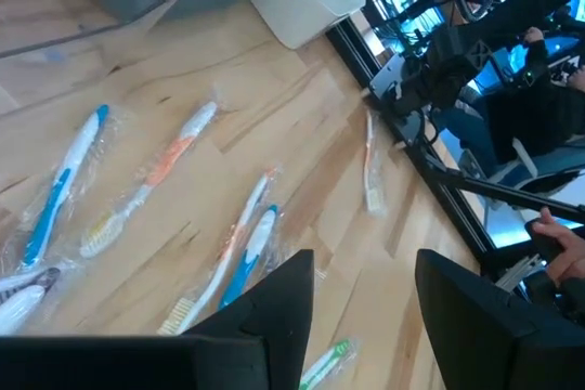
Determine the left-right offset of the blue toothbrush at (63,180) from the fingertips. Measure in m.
Left: 0.181m.
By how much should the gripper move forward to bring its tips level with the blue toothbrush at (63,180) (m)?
0.108m.
